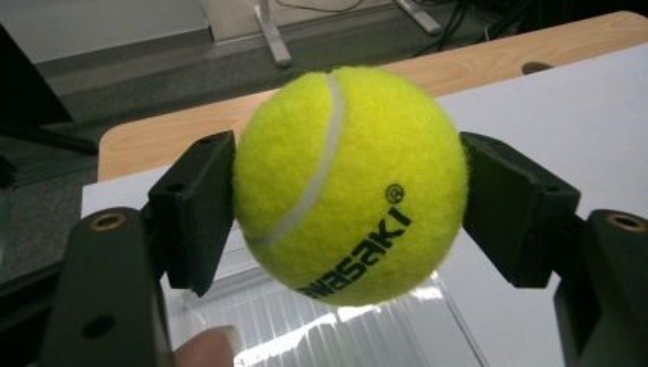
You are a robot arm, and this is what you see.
<question>Depth reading at the ball at column 349, row 175?</question>
<answer>79 mm.</answer>
<question>Width across the ball at column 349, row 175, please.</question>
<answer>66 mm.</answer>
